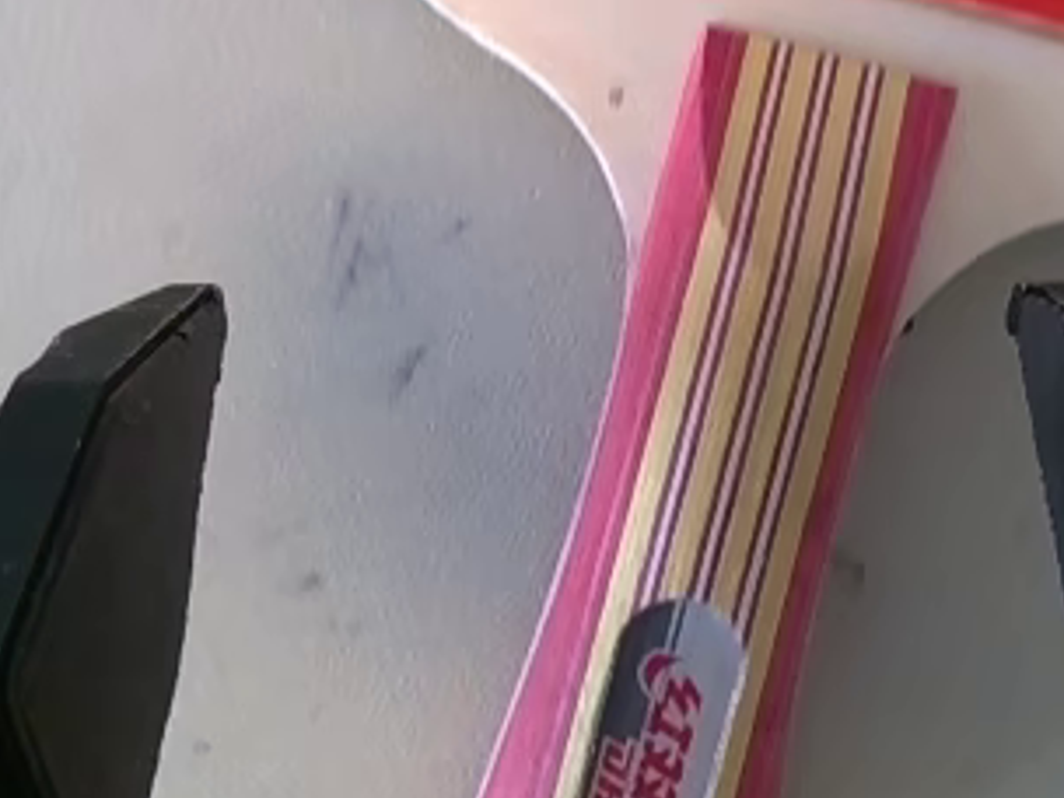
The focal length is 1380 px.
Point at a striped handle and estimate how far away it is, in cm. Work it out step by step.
Location: (642, 747)
Edge pixels: (598, 451), (833, 520)
Size in pixels = √((833 - 598)² + (520 - 451)²) = 245 px
True size ≈ 2.1 cm
Distance from the camera = focal length × true size / size in pixels = 1380 × 2.1 / 245 = 11.8 cm
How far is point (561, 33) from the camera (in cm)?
12.0
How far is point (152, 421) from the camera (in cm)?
10.1
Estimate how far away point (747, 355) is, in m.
0.116
